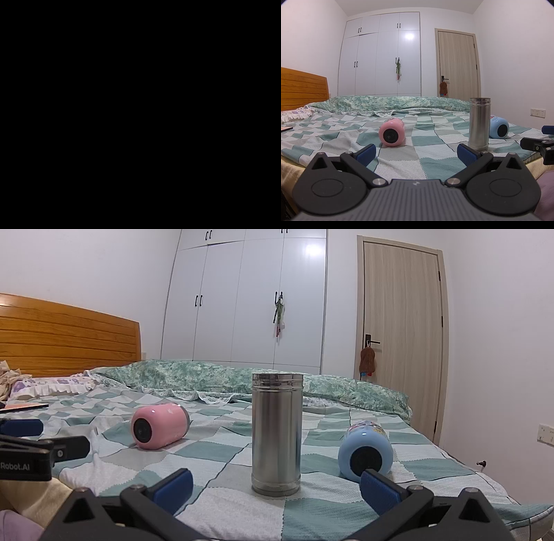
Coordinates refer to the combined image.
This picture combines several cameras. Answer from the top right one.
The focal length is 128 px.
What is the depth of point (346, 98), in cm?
125.1
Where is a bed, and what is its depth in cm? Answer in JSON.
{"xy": [431, 153], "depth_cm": 31.2}
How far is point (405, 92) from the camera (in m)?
2.288
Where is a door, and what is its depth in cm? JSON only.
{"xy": [458, 65], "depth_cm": 226.8}
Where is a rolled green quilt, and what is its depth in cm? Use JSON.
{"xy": [390, 103], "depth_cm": 117.3}
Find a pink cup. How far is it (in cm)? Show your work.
Location: (392, 133)
Edge pixels: (378, 132), (404, 132)
Span in pixels = 404 − 378 = 26 px
True span ≈ 7.8 cm
Distance = focal length × true span ÷ span in pixels = 128 × 7.8 ÷ 26 = 38.4 cm
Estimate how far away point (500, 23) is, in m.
1.353
